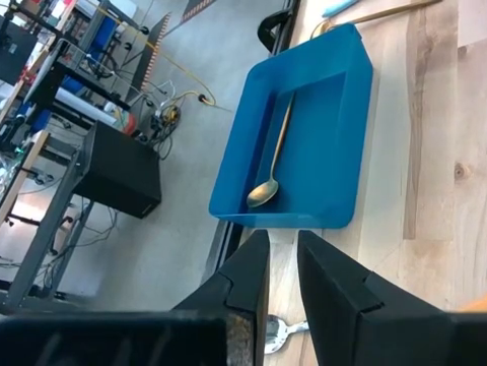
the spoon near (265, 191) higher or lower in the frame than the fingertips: higher
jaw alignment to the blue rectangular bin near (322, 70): 8.9cm right / 5.0cm up
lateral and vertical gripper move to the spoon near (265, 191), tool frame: 0.5cm right / 10.4cm down
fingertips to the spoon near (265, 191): 33.6cm
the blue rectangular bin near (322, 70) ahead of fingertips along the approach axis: 41.4cm
